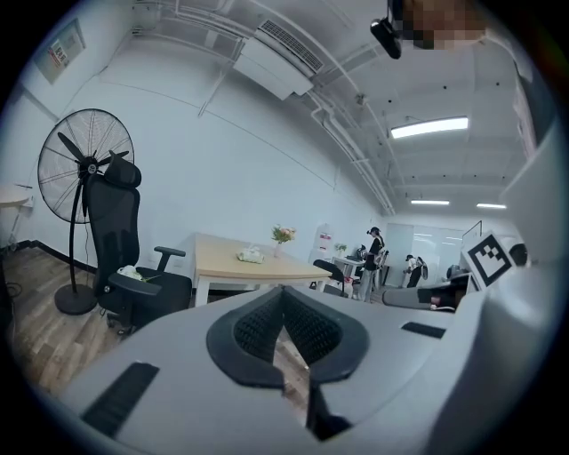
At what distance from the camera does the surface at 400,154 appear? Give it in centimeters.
268.9 centimeters.
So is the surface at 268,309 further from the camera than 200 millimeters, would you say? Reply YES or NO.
NO.
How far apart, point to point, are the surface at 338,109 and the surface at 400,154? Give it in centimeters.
245.5 centimeters.
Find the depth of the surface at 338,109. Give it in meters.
1.710 meters.
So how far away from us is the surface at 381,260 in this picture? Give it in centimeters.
223.7 centimeters.
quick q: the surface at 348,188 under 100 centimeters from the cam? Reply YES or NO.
NO.
